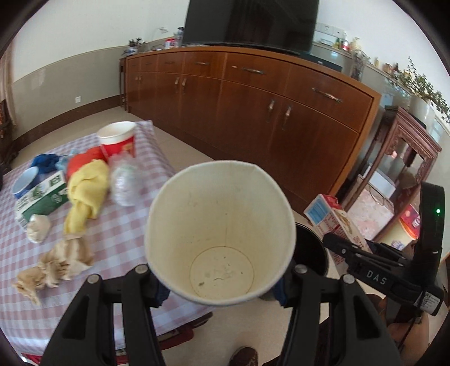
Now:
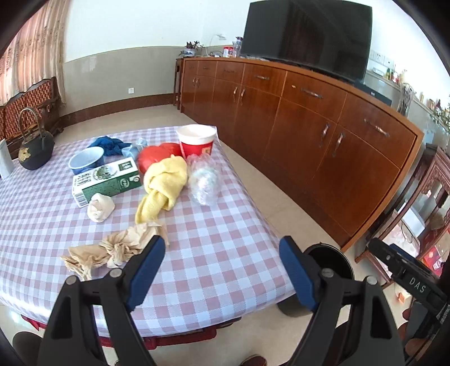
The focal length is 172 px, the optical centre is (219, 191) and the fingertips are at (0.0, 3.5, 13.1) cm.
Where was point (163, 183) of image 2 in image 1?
[84, 191]
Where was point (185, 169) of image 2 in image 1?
[104, 172]
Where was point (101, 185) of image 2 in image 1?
[36, 205]
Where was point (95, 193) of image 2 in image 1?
[31, 214]
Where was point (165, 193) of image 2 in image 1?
[86, 201]
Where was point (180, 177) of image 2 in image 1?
[100, 181]
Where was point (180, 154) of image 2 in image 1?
[101, 157]
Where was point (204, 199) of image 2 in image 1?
[124, 199]
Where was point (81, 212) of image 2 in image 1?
[26, 236]
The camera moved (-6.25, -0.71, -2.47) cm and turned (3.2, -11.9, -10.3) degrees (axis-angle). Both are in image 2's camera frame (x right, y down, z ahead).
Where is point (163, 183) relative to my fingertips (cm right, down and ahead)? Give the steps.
Same point in image 1: (84, 191)
Lens distortion: too large to triangulate
Depth by eye ≈ 24.3 cm
Right of the camera ≈ -8.2 cm
Down from the camera ≈ -1.2 cm
Offset = (right, down, depth) − fingertips = (-8.2, -1.2, 24.3) − (0.0, 3.5, 13.1) = (-8.2, -4.7, 11.2) cm
If I closed now, would that point be between the fingertips? no
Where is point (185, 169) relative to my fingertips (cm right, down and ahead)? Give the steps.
Same point in image 1: (104, 172)
Lens distortion: too large to triangulate
Depth by eye ≈ 27.2 cm
Right of the camera ≈ -5.6 cm
Down from the camera ≈ -3.6 cm
Offset = (right, down, depth) − fingertips = (-5.6, -3.6, 27.2) − (0.0, 3.5, 13.1) = (-5.6, -7.1, 14.1) cm
If I closed now, would that point be between the fingertips? no
